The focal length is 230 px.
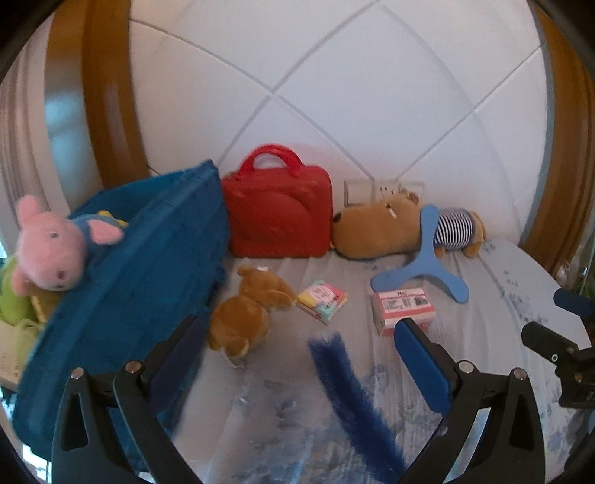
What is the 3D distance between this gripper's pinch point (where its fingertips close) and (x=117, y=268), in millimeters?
196

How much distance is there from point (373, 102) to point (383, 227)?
32.9 cm

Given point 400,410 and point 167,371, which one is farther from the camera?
point 400,410

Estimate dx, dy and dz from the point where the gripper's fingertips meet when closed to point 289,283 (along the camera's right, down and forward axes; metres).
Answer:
(-0.018, 0.046, 0.416)

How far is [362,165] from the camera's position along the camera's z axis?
588mm

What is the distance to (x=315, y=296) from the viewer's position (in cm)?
45.2

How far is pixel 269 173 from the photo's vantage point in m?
0.52

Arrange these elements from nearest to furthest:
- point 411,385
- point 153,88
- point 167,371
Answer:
point 167,371
point 411,385
point 153,88

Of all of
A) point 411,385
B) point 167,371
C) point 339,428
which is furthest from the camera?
point 411,385

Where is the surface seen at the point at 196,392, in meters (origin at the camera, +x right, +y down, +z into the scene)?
(-0.179, 0.256, 0.325)

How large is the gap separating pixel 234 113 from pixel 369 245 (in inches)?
19.43

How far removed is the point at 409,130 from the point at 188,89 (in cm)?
62.3

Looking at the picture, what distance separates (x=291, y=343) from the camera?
414 mm

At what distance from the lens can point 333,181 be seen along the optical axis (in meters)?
0.62

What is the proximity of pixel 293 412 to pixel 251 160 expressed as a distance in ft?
1.77

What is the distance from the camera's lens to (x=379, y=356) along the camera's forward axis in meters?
0.37

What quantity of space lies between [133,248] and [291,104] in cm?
50.2

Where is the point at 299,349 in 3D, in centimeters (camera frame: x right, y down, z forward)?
(0.5, 18.6, 40.3)

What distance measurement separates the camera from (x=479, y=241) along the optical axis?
1.749 ft

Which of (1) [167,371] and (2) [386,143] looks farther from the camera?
(2) [386,143]

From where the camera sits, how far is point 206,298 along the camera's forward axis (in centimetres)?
38.5

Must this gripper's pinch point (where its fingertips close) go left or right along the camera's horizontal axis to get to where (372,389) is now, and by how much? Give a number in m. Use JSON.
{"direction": "right", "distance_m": 0.128}

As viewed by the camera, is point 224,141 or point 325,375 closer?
point 325,375

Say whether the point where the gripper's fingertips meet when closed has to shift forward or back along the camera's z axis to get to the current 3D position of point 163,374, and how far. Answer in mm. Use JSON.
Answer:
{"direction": "back", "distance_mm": 67}

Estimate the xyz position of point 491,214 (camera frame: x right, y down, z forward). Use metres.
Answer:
(0.720, -0.130, 0.614)

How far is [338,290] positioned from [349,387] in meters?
0.20

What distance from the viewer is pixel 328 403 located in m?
0.31
